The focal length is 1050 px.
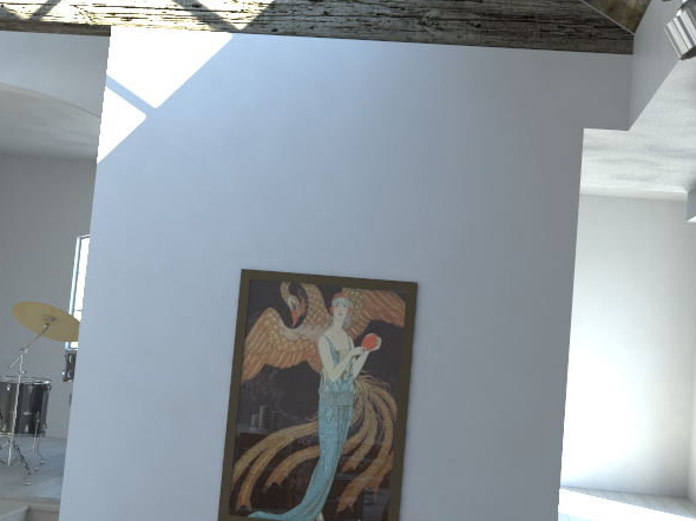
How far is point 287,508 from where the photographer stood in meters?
4.27

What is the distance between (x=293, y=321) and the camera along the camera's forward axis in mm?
4335

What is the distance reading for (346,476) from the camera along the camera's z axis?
426 cm

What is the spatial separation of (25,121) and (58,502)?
11.4 ft

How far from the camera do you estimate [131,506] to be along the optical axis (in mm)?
4358

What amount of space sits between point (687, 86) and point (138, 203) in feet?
7.48

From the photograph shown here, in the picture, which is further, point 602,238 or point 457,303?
point 602,238

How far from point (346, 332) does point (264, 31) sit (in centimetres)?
133

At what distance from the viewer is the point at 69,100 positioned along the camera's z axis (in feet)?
19.3

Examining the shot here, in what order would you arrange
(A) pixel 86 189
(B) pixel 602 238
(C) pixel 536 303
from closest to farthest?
(C) pixel 536 303 < (B) pixel 602 238 < (A) pixel 86 189

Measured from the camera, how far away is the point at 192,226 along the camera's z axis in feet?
14.5

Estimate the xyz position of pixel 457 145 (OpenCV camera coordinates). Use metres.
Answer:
(0.45, -0.48, 4.31)

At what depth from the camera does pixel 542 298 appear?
4218 millimetres

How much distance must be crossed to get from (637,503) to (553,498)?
5833 mm

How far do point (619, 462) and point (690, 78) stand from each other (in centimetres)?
762

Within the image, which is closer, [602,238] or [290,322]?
[290,322]

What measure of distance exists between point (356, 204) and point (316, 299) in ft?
1.41

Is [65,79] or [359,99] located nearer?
[359,99]

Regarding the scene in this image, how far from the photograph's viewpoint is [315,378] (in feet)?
14.1

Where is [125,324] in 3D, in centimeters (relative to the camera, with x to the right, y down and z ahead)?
(-93, 27, 442)

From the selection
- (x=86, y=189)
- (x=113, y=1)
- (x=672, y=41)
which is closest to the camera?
(x=672, y=41)

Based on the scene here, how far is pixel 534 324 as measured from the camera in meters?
4.21

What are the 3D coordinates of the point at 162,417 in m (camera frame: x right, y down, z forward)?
(-0.77, 0.65, 4.37)
